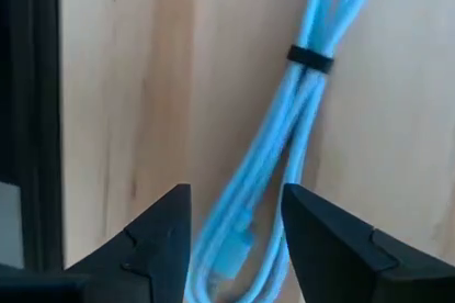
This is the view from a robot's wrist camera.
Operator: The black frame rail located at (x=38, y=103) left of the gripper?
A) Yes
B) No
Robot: A
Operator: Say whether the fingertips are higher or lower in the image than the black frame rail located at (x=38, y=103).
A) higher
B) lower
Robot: B
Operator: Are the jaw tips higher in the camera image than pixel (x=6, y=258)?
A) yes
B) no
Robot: A
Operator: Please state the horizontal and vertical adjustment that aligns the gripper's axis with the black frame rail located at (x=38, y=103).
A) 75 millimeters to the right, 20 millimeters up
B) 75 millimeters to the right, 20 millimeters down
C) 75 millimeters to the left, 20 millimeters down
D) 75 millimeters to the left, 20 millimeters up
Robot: D
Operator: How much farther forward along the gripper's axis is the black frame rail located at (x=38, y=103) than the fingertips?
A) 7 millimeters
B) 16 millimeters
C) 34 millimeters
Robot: C
